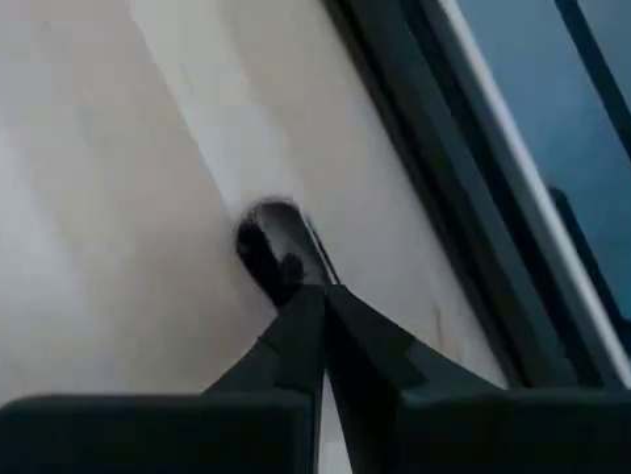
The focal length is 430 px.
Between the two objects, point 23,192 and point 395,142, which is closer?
point 23,192

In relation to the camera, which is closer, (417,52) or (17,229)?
(17,229)

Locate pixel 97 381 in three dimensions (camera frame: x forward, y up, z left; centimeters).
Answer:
(9.9, -3.5, 5.3)

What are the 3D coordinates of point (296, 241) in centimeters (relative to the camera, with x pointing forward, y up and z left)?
(11.2, -0.1, 0.5)

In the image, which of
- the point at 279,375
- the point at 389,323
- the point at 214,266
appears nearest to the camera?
the point at 279,375

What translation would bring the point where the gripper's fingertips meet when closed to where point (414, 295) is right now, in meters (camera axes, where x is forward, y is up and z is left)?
(0.017, 0.002, -0.027)

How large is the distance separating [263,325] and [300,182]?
0.040m

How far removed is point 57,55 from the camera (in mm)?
102

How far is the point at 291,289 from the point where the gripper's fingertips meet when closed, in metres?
0.009

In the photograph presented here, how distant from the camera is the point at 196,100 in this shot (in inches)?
4.42

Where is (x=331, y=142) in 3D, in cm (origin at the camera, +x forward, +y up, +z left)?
(12.3, 2.7, -0.4)

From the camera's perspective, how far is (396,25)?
4.69 inches

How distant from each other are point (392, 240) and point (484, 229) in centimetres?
2.6

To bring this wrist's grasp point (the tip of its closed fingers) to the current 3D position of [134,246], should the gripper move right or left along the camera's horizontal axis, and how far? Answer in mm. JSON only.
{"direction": "left", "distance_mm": 47}

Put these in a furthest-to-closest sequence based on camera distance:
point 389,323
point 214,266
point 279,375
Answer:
1. point 214,266
2. point 389,323
3. point 279,375

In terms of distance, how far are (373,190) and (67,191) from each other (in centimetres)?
8.2

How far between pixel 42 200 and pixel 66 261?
0.052 feet

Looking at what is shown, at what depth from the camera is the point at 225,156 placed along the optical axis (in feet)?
0.372

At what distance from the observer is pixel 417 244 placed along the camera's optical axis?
0.128 m

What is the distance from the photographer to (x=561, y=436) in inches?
1.43

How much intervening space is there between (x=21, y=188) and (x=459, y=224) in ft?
0.384

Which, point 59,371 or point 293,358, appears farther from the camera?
point 59,371

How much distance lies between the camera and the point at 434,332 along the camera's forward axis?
0.127 metres

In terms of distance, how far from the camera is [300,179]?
0.391 ft

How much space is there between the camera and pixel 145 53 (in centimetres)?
10.9
